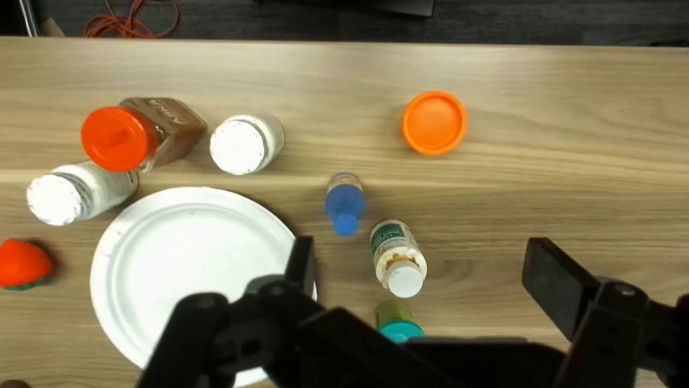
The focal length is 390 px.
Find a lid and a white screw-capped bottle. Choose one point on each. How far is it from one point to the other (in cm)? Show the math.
Lid: at (434, 119), depth ≈ 31.5 cm
White screw-capped bottle: at (70, 194), depth ≈ 29.2 cm
Gap in the image plane ≈ 28.0 cm
Depth gap = 31.5 − 29.2 = 2.3 cm
Total distance = √(gap in the image plane² + depth gap²) = √(28.0² + 2.3²) = 28.1 cm
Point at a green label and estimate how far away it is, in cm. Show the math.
Pixel: (391, 230)
Edge pixels: (371, 245), (401, 227)
Apparent size = √((401 − 371)² + (245 − 227)²) = 35 px
True size ≈ 3.2 cm
Depth = focal length × true size / apparent size = 390 × 3.2 / 35 = 35.7 cm
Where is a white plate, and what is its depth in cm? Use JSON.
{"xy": [195, 240], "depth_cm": 39.0}
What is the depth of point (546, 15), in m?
1.362
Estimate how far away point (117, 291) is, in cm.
39.3
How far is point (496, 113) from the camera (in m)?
0.365
